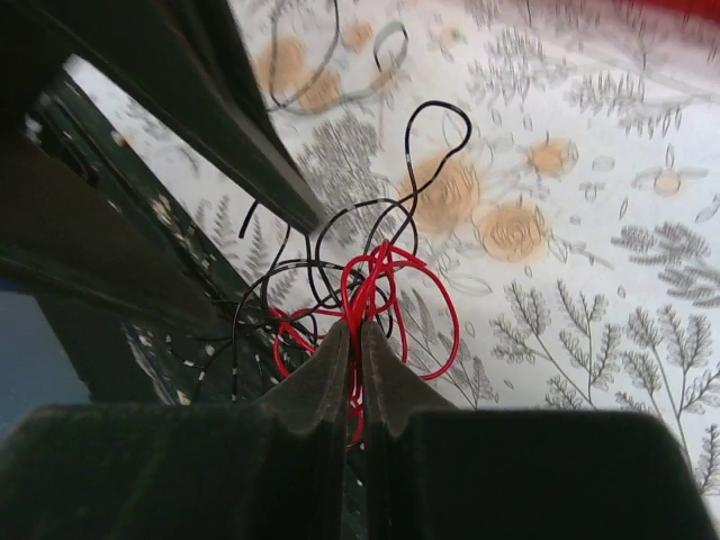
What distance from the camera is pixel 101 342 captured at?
1.022ft

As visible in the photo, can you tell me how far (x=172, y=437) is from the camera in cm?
3.2

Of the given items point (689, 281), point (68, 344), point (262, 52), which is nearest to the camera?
point (689, 281)

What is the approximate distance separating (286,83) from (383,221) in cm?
12.0

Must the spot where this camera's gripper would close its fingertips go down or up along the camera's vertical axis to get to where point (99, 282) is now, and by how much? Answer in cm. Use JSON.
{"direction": "up", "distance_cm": 1.7}

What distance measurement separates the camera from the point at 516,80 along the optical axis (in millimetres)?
216

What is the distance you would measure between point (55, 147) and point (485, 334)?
1.287 ft

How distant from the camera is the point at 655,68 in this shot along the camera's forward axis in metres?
0.190

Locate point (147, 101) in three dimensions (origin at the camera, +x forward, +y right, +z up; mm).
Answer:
(79, -39, 31)

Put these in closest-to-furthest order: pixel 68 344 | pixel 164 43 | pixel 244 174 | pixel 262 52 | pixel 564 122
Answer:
pixel 164 43 → pixel 244 174 → pixel 564 122 → pixel 262 52 → pixel 68 344

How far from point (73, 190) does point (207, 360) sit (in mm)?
172

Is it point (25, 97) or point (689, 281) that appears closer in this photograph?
point (25, 97)

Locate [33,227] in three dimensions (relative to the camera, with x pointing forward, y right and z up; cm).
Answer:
(9.6, -7.2, 1.0)

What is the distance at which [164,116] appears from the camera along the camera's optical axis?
0.271 ft

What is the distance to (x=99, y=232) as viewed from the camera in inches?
4.49

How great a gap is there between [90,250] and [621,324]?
0.189m

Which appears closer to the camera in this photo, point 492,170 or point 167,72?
point 167,72

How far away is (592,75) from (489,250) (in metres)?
0.092

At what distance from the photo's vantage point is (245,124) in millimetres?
93

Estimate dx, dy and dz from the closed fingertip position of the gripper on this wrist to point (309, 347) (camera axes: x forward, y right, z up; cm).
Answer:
(8.9, -2.6, -2.0)

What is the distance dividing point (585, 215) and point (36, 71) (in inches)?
7.87

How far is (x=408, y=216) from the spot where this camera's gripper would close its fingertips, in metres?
0.096

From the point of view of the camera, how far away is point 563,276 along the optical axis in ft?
0.629

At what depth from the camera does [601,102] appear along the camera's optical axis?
0.647ft

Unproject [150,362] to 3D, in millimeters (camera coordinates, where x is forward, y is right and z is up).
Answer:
(289, -138, -58)

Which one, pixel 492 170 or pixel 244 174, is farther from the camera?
pixel 492 170

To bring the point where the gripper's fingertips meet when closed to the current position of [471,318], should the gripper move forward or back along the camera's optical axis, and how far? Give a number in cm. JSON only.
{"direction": "forward", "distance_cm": 5.6}
